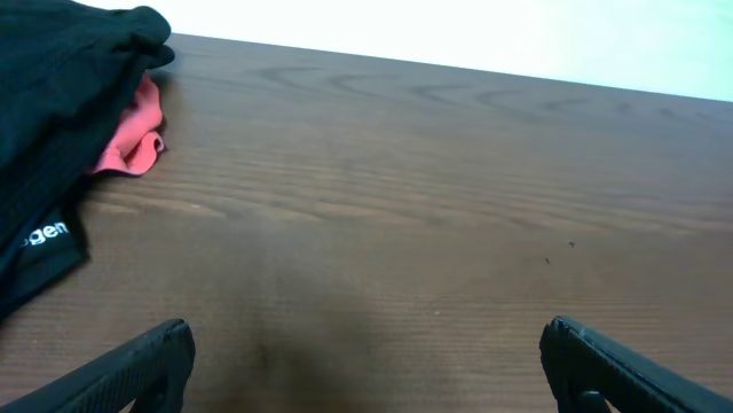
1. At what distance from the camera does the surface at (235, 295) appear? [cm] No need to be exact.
23 centimetres
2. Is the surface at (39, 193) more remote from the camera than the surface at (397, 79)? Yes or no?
No
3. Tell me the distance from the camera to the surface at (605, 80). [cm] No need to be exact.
64 centimetres
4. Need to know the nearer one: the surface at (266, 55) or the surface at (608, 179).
The surface at (608, 179)
